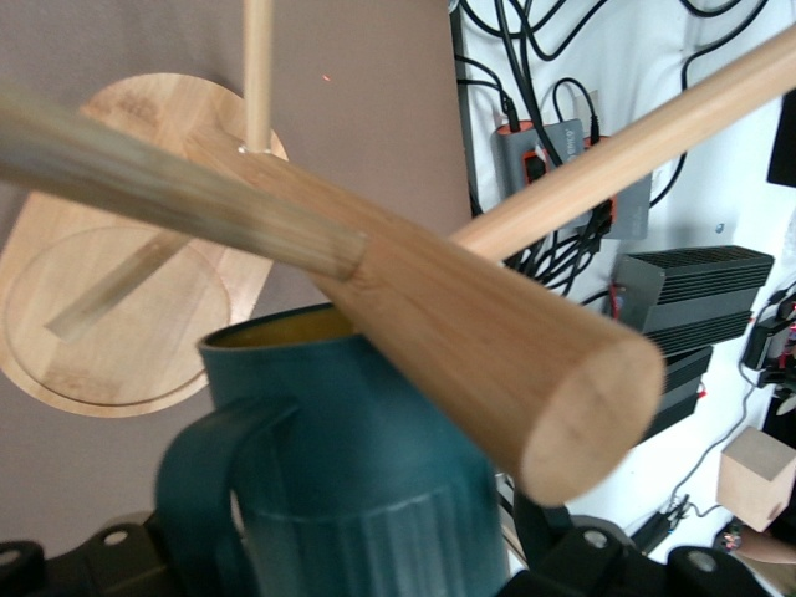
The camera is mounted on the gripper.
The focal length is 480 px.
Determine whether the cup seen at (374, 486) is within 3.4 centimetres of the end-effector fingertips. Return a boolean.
False
